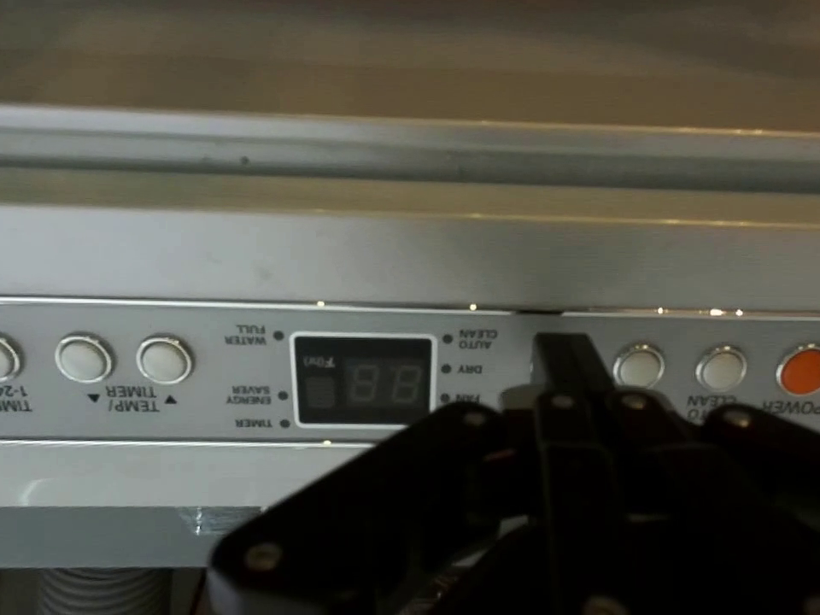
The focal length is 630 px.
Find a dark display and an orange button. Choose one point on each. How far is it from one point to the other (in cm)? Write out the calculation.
Dark display: at (362, 374), depth ≈ 18.7 cm
Orange button: at (806, 368), depth ≈ 19.2 cm
Gap in the image plane ≈ 13.5 cm
Depth gap = 19.2 − 18.7 = 0.5 cm
Straight-line distance = √(gap in the image plane² + depth gap²) = √(13.5² + 0.5²) = 13.5 cm
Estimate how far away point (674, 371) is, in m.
0.19
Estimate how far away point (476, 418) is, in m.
0.12
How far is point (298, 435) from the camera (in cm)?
19.4
